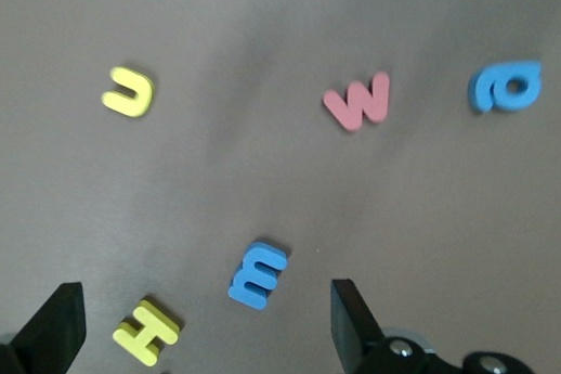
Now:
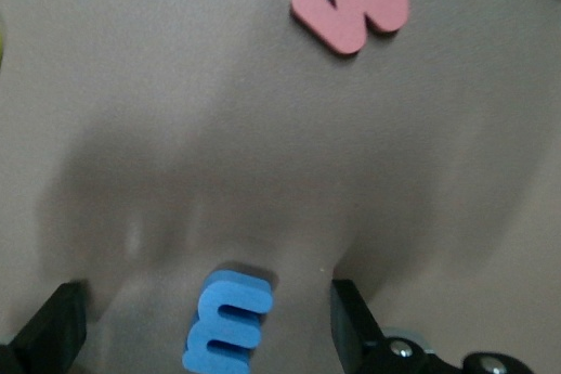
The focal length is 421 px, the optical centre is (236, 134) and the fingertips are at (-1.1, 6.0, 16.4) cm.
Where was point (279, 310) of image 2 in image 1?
[289, 270]
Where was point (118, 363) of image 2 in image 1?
[186, 287]
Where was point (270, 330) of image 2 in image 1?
[282, 281]
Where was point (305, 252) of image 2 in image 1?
[310, 238]
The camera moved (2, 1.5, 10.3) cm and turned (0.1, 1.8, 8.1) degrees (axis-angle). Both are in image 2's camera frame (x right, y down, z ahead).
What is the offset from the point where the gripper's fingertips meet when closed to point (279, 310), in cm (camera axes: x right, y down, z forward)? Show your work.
Match in image 1: (289, 270)
Lens distortion: small
Corrected for the turn = (289, 270) rotated by (-0.1, -1.8, -8.1) degrees = (294, 262)
Parallax in y = 262 - 310 = -48 px
Pixels from centre = 262 - 134 = 128 px
Depth = (focal length * move down - pixels from centre * move ahead) / parallax = (421 * 1.5 - 128 * 10.3) / (-48) = (631.5 - 1318.4) / (-48) = -686.9 / (-48) = 14.3 cm
Right of the camera = (x - centre x) * depth / focal length = (279 - 236) * 14.3 / 421 = 1.5 cm
Down from the camera = (y - centre y) * depth / focal length = (310 - 134) * 14.3 / 421 = 6.0 cm
From the fingertips = (right, down, depth) - fingertips = (1.5, 6.0, 14.3) - (-1.1, 6.0, 16.4) = (2.6, 0.0, -2.1) cm
Is that point where the fingertips would close? maybe
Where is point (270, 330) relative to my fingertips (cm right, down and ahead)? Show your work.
Match in image 1: (282, 281)
Lens distortion: small
Corrected for the turn = (282, 281) rotated by (-0.1, -1.8, -8.1) degrees = (289, 274)
Parallax in y = 274 - 330 = -56 px
Pixels from centre = 274 - 134 = 140 px
Depth = (focal length * move down - pixels from centre * move ahead) / parallax = (421 * 1.5 - 140 * 10.3) / (-56) = (631.5 - 1442) / (-56) = -810.5 / (-56) = 14.5 cm
Right of the camera = (x - centre x) * depth / focal length = (270 - 236) * 14.5 / 421 = 1.2 cm
Down from the camera = (y - centre y) * depth / focal length = (330 - 134) * 14.5 / 421 = 6.8 cm
From the fingertips = (right, down, depth) - fingertips = (1.2, 6.8, 14.5) - (-1.1, 6.0, 16.4) = (2.3, 0.8, -1.9) cm
Is that point where the fingertips would close? maybe
